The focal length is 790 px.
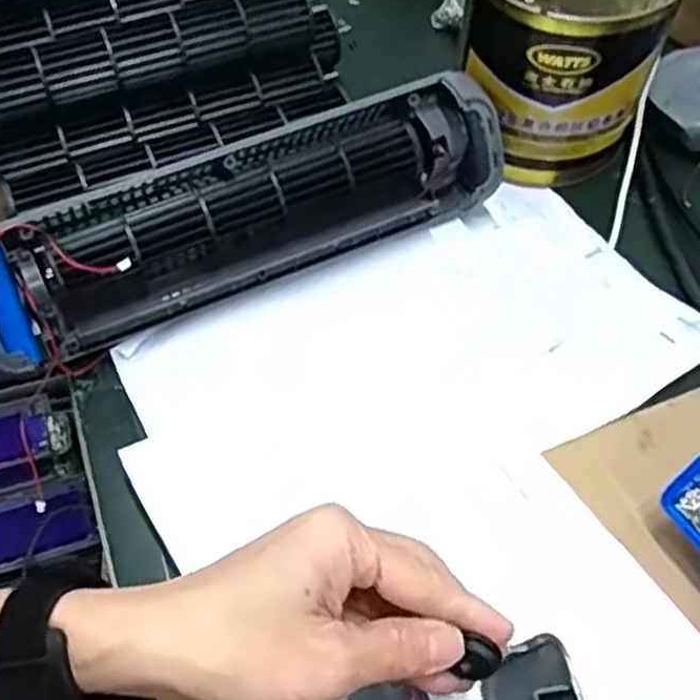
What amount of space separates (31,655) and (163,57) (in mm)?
359

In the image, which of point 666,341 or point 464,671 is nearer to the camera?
point 464,671

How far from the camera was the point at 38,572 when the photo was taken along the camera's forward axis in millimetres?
283

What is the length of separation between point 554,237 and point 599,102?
3.18 inches

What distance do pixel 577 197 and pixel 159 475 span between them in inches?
12.34

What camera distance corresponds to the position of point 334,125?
0.450 m

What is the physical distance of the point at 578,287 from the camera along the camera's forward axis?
0.476 metres

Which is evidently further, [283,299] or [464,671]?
[283,299]

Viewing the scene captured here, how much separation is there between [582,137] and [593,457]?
0.657ft

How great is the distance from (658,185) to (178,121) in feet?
1.003

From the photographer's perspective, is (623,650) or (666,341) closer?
(623,650)

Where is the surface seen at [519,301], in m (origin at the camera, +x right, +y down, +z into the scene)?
(0.097, -0.029, 0.469)

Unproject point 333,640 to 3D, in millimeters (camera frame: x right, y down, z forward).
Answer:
(-6, 98, 270)

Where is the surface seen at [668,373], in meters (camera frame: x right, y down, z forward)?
(0.167, 0.012, 0.439)

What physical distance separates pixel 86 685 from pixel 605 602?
0.801 feet

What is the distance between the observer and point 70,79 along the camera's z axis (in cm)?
46.2

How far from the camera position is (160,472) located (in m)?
0.396

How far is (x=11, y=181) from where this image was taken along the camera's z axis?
471mm

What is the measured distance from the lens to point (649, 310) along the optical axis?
0.462 m

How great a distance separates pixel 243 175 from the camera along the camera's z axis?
437 mm

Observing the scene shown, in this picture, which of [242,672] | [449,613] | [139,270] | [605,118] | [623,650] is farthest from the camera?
[605,118]

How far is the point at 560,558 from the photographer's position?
1.318ft

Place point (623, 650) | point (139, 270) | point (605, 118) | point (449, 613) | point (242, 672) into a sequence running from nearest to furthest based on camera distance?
1. point (242, 672)
2. point (449, 613)
3. point (623, 650)
4. point (139, 270)
5. point (605, 118)
